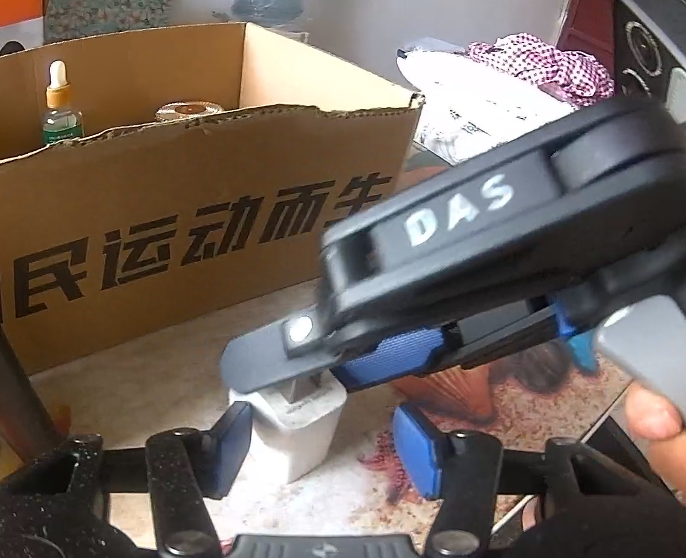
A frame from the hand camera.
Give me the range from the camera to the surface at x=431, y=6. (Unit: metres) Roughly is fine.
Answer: 1.87 metres
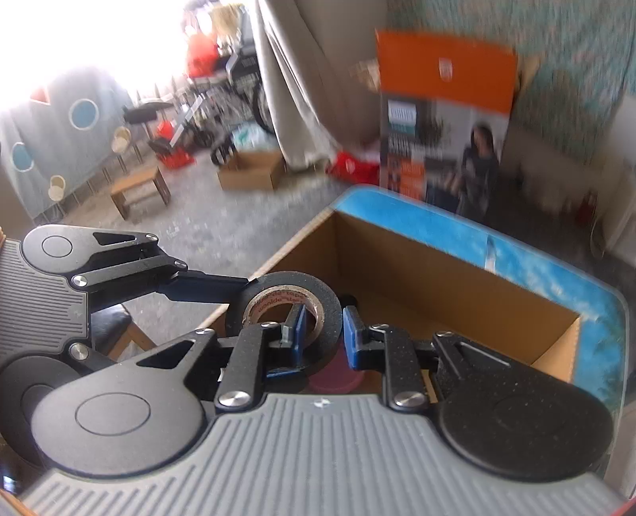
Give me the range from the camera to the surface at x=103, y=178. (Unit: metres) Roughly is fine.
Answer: 1.76 metres
